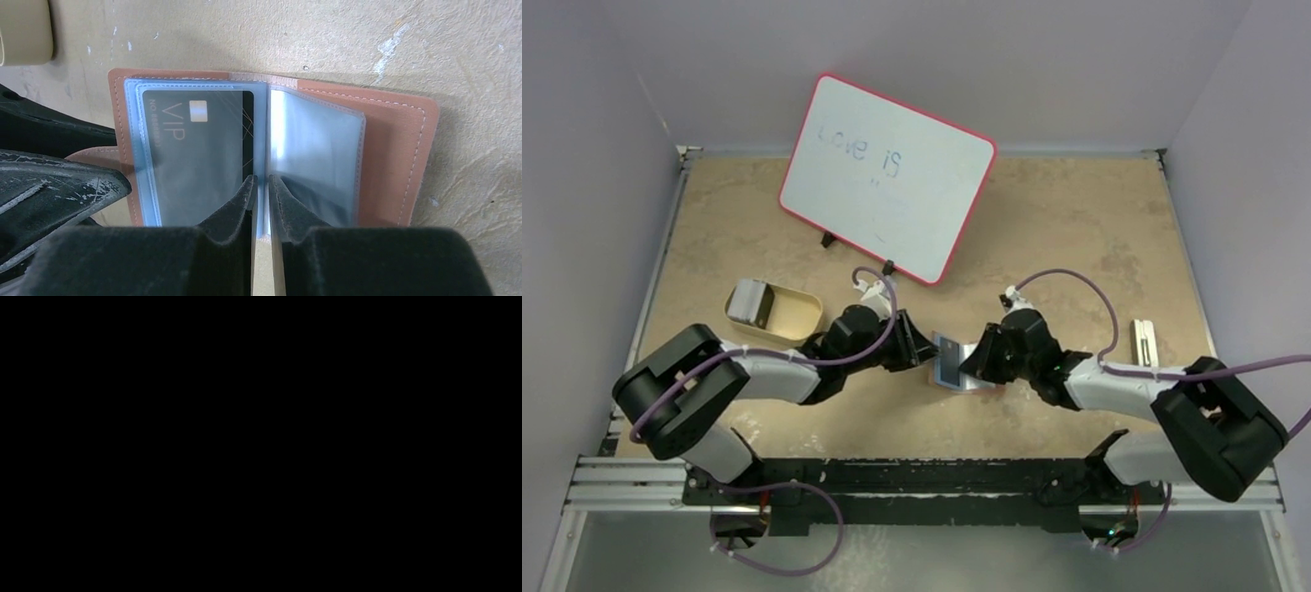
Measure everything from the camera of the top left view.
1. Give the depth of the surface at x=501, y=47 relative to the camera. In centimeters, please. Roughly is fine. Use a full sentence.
The surface at x=501, y=47 appears at a camera distance of 8 centimeters.
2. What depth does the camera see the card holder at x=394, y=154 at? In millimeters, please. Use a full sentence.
The card holder at x=394, y=154 is at a depth of 110 millimeters.
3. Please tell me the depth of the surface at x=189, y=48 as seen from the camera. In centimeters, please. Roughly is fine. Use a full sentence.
The camera is separated from the surface at x=189, y=48 by 17 centimeters.
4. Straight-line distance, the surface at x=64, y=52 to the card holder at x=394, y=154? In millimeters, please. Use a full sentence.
The vector from the surface at x=64, y=52 to the card holder at x=394, y=154 has a length of 329 millimeters.
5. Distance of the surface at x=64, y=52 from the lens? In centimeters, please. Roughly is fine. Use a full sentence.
In camera coordinates, the surface at x=64, y=52 has a depth of 28 centimeters.
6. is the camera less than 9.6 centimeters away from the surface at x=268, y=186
no
